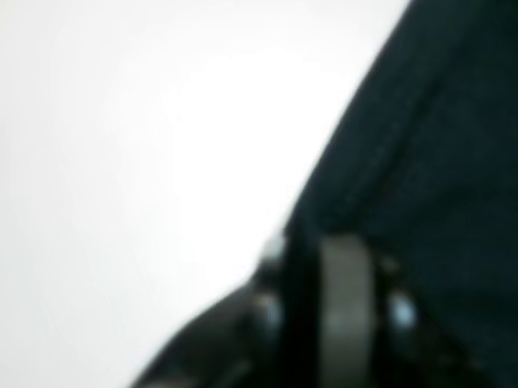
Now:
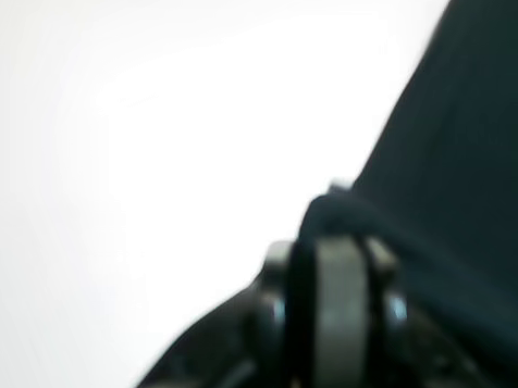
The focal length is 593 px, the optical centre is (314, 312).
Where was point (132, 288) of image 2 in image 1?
[141, 60]
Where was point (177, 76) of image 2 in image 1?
out of view
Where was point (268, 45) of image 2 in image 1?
out of view
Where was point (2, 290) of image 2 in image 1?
out of view
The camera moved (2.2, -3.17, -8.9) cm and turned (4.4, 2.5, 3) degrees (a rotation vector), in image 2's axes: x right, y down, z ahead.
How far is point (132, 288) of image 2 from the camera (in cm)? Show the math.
In image 1: (141, 60)
Lens distortion: small
Without the rotation = (141, 60) rotated by (-4.4, -2.5, -3) degrees = (106, 119)
Shift in y = 119 - 288 = -169 px
Pixels from centre = 119 - 312 = -193 px
Depth = (focal length * move down - pixels from centre * move ahead) / shift = (593 * (-3.17) - (-193) * (-8.9)) / (-169) = (-1879.81 - 1717.7) / (-169) = -3597.51 / (-169) = 21.3 cm
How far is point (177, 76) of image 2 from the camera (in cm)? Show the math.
In image 1: out of view, so can't triangulate
Depth by eye ≈ 23.9 cm
